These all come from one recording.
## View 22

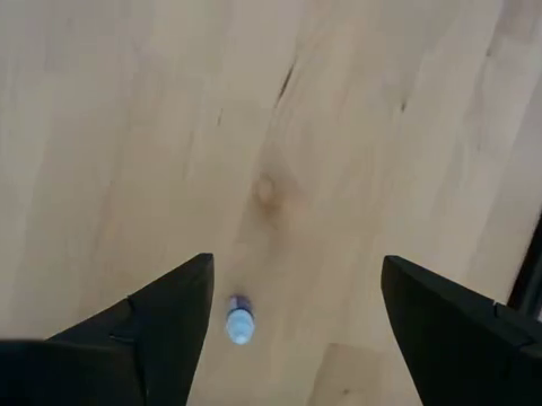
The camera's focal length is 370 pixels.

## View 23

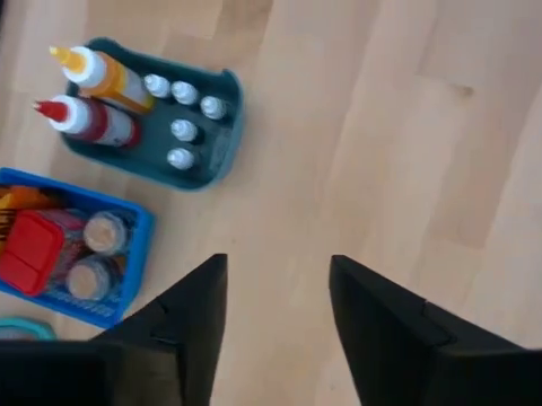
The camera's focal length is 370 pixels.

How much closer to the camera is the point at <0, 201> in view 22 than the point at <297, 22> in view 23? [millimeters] 96
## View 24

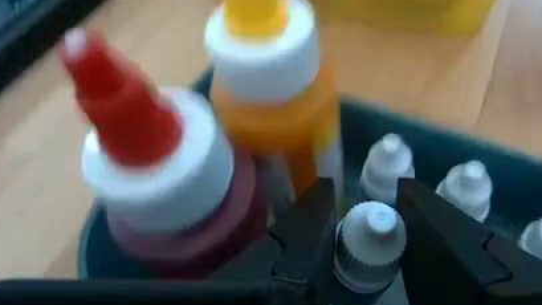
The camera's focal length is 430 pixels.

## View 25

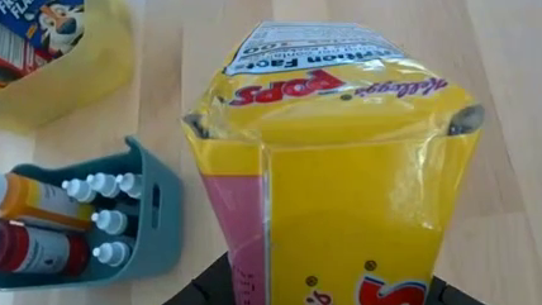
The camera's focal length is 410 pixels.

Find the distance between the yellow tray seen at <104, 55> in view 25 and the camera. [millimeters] 374
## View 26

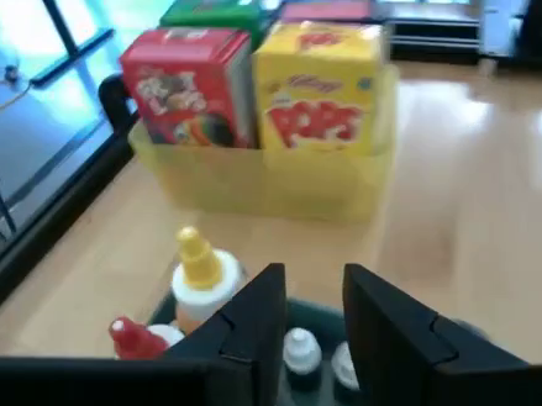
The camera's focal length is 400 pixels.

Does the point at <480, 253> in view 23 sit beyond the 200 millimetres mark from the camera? yes
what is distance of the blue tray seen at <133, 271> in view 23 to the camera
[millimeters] 319
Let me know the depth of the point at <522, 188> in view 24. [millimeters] 139
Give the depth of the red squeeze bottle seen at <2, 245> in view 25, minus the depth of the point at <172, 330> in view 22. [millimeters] 211
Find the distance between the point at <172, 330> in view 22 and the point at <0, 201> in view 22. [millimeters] 237
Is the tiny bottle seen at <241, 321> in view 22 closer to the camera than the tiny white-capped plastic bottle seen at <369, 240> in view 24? no
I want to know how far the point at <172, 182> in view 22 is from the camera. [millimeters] 255
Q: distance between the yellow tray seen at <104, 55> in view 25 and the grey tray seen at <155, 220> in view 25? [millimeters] 178
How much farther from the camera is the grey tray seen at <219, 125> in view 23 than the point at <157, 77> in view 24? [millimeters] 104
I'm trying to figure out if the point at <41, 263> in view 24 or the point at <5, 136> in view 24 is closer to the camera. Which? point at <41, 263> in view 24
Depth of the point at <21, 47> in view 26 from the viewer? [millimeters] 2913
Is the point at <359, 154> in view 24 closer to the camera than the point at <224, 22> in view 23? yes
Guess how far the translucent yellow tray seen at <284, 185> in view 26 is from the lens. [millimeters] 277
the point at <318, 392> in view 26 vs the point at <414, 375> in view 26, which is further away point at <318, 392> in view 26
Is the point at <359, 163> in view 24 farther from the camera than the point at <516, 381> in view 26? yes
